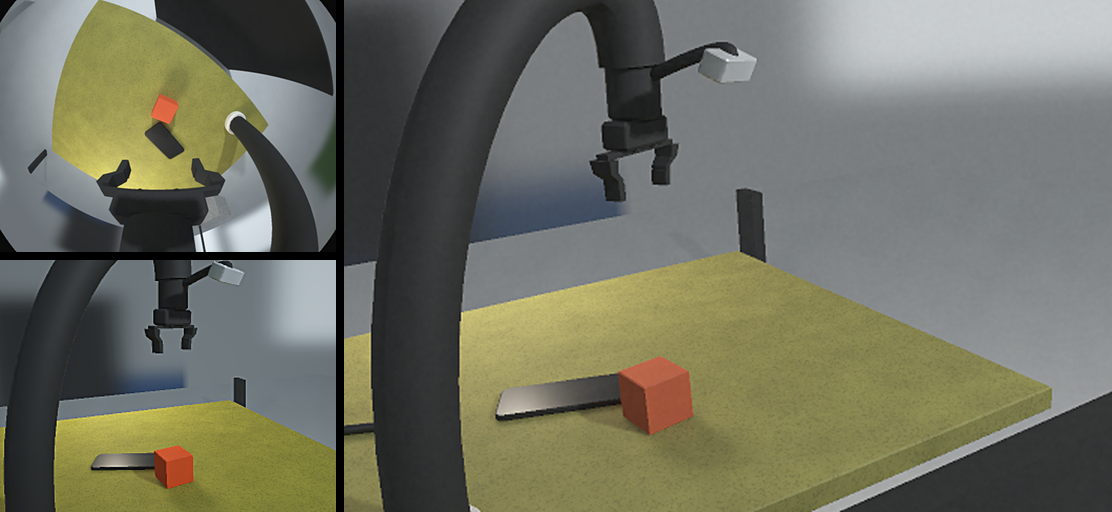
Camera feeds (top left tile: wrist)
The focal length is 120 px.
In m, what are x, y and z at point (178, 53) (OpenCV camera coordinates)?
(0.032, -0.217, 0.321)

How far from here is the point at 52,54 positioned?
838 mm

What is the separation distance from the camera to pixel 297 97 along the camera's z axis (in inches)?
47.30

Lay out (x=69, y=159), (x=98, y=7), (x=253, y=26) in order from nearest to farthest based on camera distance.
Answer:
(x=98, y=7), (x=253, y=26), (x=69, y=159)

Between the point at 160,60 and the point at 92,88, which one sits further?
the point at 92,88

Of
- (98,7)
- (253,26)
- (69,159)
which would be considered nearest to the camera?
(98,7)

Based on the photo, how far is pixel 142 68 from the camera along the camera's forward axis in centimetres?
33.7

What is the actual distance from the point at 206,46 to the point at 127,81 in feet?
3.063

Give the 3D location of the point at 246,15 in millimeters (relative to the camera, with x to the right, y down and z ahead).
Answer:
(316, -445, 274)

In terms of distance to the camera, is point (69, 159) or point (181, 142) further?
point (69, 159)

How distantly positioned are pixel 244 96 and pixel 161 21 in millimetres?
1044

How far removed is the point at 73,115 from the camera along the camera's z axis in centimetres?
39.0

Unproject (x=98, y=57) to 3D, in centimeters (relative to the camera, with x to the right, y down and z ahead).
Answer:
(-22.4, -22.1, 30.7)

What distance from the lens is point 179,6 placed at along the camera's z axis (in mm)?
496

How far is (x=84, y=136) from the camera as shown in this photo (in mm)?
433

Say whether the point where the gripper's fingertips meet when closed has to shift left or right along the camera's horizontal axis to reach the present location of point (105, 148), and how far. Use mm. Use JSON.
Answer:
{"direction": "left", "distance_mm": 253}

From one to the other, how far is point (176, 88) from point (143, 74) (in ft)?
0.364

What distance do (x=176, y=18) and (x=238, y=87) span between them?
79.1 cm

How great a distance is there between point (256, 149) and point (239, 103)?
218 millimetres

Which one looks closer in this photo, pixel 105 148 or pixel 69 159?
pixel 105 148

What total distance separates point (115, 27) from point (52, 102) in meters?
1.640

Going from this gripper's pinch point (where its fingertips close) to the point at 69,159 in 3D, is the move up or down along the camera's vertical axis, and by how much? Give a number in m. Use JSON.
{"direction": "down", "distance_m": 0.129}

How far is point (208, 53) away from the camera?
1008 mm

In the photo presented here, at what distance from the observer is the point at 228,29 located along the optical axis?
45.7cm

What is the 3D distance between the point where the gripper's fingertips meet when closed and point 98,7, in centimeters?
50.1

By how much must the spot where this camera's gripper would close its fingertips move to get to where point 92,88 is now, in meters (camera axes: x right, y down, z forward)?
(-0.251, -0.178, 0.200)

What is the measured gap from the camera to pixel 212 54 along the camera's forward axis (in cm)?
100.8
